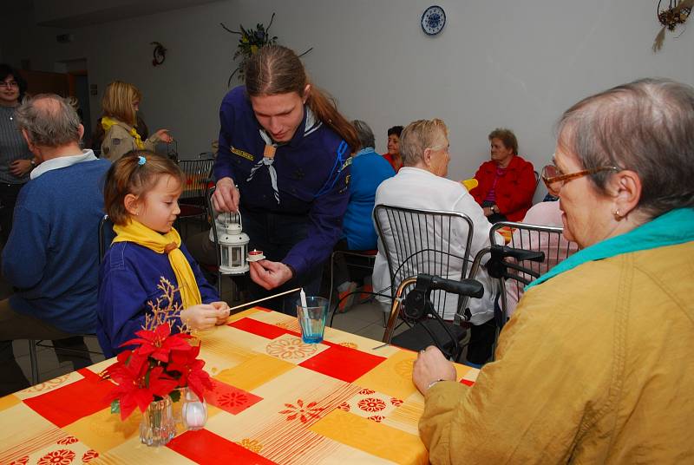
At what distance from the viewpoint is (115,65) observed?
909 centimetres

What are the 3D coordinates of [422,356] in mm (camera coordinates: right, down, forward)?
(183, 300, 1187)

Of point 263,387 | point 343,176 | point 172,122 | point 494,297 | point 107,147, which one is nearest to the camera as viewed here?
point 263,387

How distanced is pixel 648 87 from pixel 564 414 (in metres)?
0.55

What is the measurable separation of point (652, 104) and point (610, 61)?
4.33 metres

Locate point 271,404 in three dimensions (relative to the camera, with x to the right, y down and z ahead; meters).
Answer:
(-0.16, 0.38, 1.07)

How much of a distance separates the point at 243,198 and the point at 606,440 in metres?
1.74

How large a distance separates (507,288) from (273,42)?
5523 millimetres

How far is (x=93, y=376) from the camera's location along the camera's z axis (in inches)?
46.3

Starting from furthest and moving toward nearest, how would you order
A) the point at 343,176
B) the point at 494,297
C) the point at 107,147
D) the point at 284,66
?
the point at 107,147
the point at 494,297
the point at 343,176
the point at 284,66

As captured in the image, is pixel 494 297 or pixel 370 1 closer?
pixel 494 297

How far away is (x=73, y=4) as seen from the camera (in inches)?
335

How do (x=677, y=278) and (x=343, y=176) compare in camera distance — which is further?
(x=343, y=176)

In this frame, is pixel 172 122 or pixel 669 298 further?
pixel 172 122

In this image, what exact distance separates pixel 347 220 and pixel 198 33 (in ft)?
18.4

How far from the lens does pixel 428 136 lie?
9.02 ft

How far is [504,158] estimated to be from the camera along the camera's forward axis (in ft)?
15.9

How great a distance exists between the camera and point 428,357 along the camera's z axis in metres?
1.17

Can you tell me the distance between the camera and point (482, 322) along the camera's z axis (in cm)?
265

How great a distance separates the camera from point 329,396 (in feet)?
3.64

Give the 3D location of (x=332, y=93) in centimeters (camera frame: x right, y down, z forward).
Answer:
(-19, -181, 639)

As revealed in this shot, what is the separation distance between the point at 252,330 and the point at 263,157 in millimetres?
832

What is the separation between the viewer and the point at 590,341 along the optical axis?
2.41 feet
